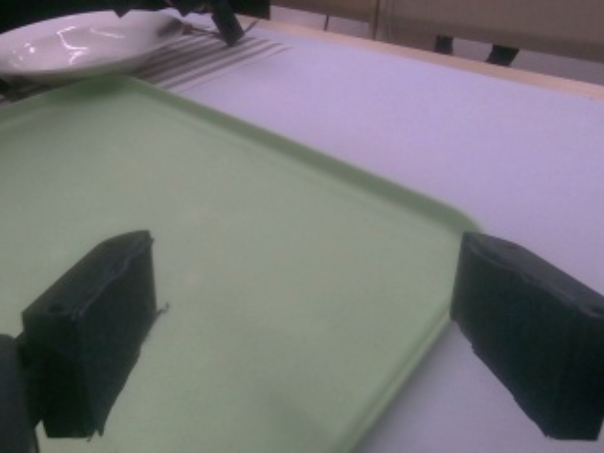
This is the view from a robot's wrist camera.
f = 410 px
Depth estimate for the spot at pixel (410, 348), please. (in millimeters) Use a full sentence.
Measured from the camera, the spot at pixel (410, 348) is 196 mm away.
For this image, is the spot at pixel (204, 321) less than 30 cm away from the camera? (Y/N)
Y
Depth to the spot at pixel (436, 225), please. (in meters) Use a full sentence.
Looking through the camera, the spot at pixel (436, 225) is about 0.260 m away.
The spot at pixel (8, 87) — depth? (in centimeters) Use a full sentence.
From the lens, the spot at pixel (8, 87) is about 39.9 cm away.
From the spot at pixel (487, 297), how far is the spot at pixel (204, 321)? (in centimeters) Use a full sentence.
The 3D distance between the spot at pixel (487, 297) and the spot at pixel (204, 321) comes to 14.6 cm.
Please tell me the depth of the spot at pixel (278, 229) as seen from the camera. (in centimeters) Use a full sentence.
The range from the camera to the spot at pixel (278, 229) is 25.4 cm.
